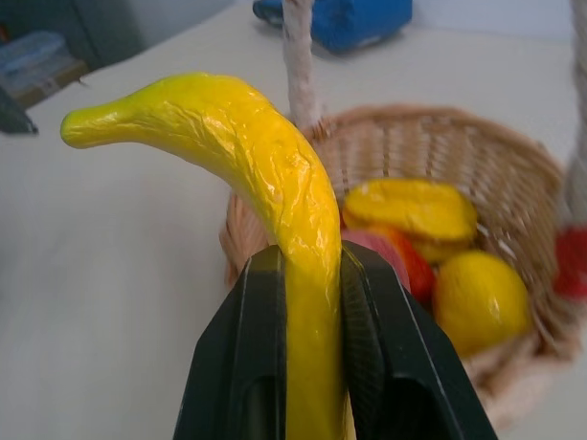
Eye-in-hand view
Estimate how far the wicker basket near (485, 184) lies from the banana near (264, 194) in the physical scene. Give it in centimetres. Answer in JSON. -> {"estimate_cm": 20.8}
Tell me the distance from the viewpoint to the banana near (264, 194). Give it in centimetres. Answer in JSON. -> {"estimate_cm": 9.5}
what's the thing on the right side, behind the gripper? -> a wicker basket with fruit in it
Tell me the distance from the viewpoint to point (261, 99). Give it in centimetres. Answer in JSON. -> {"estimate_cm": 11.1}
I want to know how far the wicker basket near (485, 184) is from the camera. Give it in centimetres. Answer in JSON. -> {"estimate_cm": 25.2}
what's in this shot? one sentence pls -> A dark gripper holds a shiny yellow banana over a light tabletop, with a wicker basket of fruit behind it and a blue item near the top edge.
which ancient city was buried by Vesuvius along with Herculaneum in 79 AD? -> Pompeii
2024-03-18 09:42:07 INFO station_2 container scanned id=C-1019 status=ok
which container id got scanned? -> C-1019
